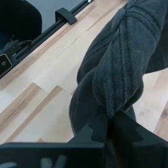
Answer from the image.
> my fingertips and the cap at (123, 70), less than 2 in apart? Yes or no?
Yes
